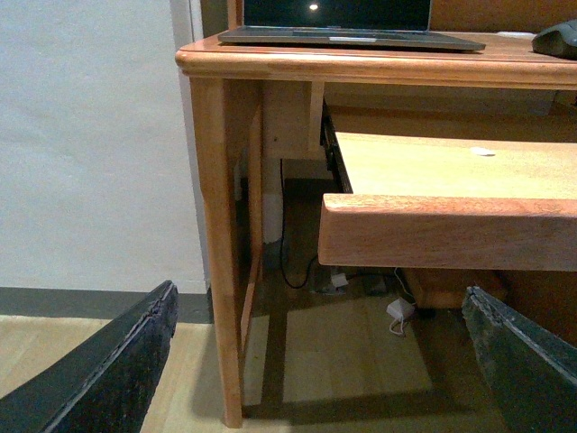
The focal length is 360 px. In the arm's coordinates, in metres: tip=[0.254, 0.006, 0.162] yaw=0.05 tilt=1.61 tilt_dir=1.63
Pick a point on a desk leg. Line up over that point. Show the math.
Desk leg: pixel (225, 104)
Where the gripper would land: (308, 413)
Gap right in the picture ~ -0.079 m
Gap up in the picture ~ 0.335 m
Picture right, in the arm's axes = (cos(yaw), sin(yaw)) = (cos(0.05), sin(0.05)) = (0.999, 0.050)
Picture up, in the arm's axes = (-sin(yaw), cos(yaw)) = (-0.050, 0.999)
Move = gap right * picture right + gap up * picture up = -0.079 * (0.999, 0.050) + 0.335 * (-0.050, 0.999) = (-0.096, 0.331) m
New position = tip + move = (0.254, 0.006) + (-0.096, 0.331) = (0.158, 0.337) m
Length of the move = sqrt((-0.096)**2 + 0.331**2) = 0.345 m
Lined up before the move (within 0.02 m)? 0.345 >= 0.02, so no
